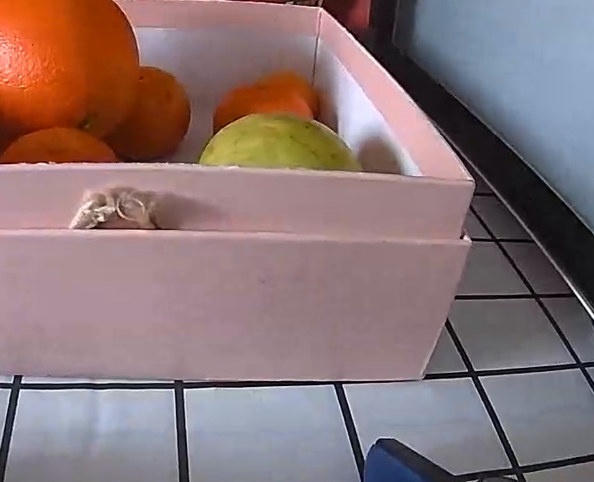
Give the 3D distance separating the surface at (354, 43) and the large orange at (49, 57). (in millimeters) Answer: About 124 millimeters.
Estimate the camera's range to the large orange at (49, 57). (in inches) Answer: About 8.0 inches.
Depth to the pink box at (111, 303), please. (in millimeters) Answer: About 154 millimeters.
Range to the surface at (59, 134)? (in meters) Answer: About 0.205 meters.
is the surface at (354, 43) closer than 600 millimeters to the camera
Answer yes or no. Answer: Yes.
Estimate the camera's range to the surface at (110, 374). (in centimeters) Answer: About 16.8 centimeters.
